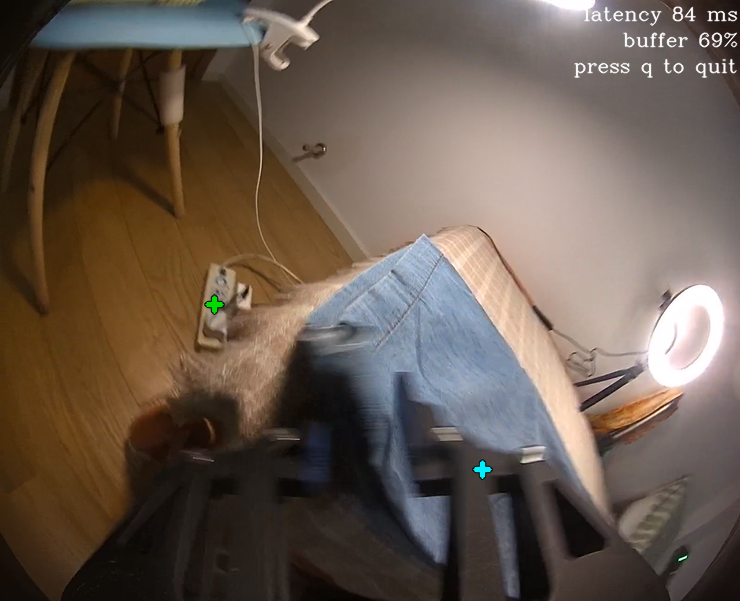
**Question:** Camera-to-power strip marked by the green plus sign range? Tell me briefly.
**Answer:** Maybe 0.486 m.

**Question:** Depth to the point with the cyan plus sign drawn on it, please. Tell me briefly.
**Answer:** Approximately 0.064 m.

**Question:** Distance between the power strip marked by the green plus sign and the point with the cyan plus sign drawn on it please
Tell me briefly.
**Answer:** Looks like 0.531 m.

